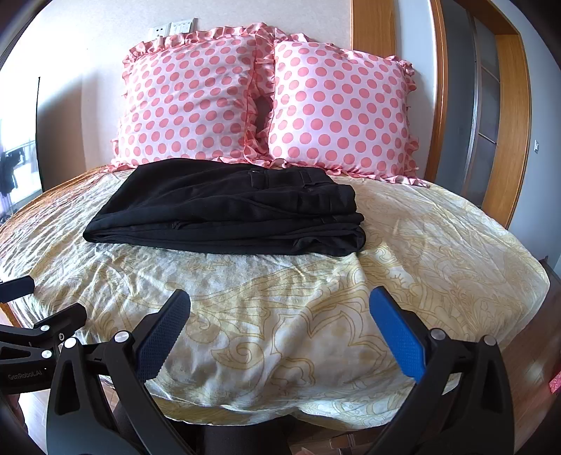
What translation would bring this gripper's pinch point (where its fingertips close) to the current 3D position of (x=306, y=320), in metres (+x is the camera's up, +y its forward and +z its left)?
(-0.023, 0.000, -0.016)

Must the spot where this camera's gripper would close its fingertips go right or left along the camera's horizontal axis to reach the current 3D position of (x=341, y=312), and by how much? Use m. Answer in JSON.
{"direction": "right", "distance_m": 0.042}

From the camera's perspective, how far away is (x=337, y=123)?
45.0cm

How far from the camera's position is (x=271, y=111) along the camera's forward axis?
52.6cm

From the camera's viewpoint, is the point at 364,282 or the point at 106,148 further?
the point at 106,148

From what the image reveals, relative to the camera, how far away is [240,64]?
1.465 ft

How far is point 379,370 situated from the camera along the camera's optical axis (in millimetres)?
104

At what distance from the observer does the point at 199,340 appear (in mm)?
114

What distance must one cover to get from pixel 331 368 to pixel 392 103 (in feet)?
1.910

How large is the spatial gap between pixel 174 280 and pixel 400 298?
18.6cm

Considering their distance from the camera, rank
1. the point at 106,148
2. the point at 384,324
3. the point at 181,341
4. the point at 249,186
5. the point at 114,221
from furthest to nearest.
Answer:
1. the point at 106,148
2. the point at 249,186
3. the point at 114,221
4. the point at 181,341
5. the point at 384,324

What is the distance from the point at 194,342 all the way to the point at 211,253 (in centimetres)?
9.6

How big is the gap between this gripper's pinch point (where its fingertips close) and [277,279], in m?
0.043

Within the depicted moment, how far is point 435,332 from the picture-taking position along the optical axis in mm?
61

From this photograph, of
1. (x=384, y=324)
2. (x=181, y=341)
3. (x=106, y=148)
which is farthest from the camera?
(x=106, y=148)

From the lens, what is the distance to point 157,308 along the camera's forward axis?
130 mm

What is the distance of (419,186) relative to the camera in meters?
0.492

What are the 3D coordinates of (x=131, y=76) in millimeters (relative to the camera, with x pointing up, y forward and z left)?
(486, 438, 477)

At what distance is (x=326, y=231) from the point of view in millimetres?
198

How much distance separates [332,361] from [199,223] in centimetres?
15.6

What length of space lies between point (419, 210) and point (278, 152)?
34.5 cm

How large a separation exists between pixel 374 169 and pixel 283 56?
0.382 m

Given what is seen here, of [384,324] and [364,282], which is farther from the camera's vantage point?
[364,282]

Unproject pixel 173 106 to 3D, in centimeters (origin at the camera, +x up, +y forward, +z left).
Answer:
(32.0, 45.2, 28.1)

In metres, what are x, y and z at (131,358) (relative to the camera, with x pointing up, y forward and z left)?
(-0.046, 0.052, 0.052)

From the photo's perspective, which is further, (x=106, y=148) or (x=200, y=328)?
(x=106, y=148)

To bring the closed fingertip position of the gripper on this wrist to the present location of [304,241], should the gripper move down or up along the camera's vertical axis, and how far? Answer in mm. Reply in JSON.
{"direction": "up", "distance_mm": 24}
